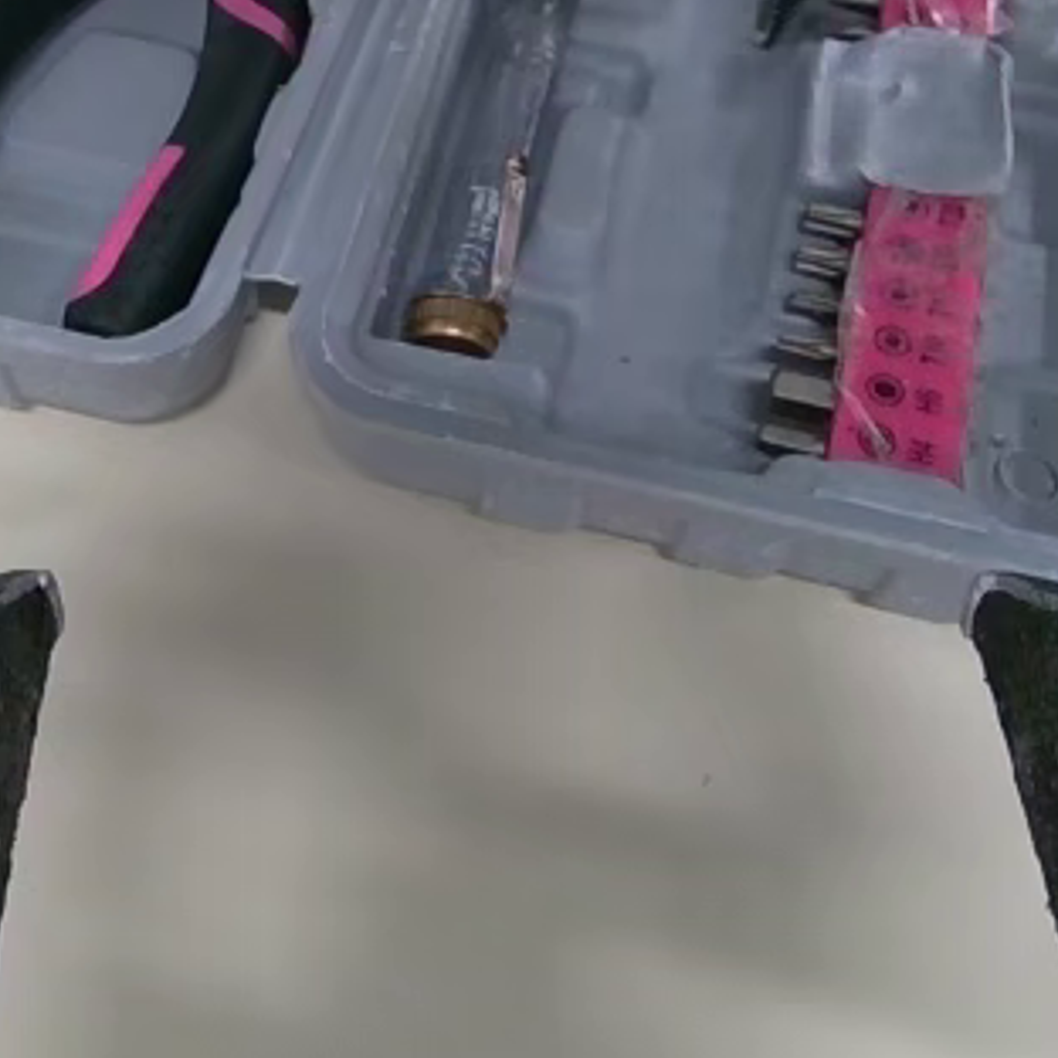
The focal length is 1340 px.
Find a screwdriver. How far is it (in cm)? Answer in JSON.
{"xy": [462, 310], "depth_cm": 17.6}
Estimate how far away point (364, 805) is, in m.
0.158
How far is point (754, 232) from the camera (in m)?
0.189
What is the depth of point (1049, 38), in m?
0.201
